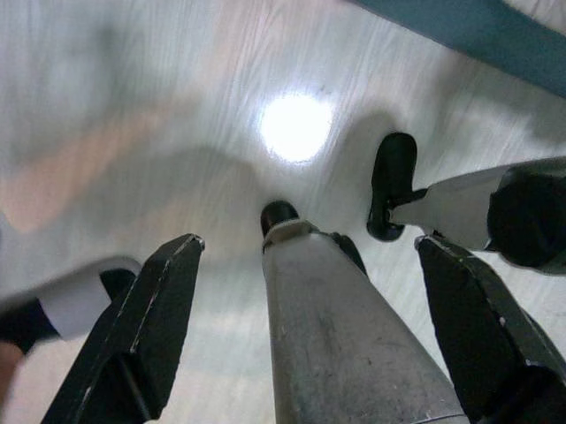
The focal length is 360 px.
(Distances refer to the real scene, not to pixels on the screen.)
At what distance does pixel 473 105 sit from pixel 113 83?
0.564 meters

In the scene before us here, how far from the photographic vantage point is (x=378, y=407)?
0.111 m

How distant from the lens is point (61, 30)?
1.563 feet

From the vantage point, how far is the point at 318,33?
51.6 cm

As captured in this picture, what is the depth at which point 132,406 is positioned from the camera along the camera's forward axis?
7.2cm

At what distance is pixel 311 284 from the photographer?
180 mm

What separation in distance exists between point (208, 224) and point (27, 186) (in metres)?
0.270

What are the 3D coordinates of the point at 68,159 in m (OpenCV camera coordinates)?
(-0.324, -0.077, 0.535)

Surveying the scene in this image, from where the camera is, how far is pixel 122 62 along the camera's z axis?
0.497 metres

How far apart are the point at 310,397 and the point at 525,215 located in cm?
24.2

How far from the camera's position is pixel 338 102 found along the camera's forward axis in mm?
560

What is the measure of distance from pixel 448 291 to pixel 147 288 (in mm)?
74

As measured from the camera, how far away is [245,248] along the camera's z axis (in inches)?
24.01

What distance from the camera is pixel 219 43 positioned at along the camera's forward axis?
50.4 centimetres

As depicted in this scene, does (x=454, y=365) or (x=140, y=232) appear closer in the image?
(x=454, y=365)

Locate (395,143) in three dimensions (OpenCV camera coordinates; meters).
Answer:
(0.169, -0.102, 0.543)

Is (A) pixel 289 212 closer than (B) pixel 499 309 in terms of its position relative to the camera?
No

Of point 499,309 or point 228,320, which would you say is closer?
point 499,309

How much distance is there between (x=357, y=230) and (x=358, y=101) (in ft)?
0.722

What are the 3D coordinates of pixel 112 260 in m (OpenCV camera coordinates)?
(-0.269, 0.078, 0.560)

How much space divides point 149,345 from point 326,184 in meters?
0.540
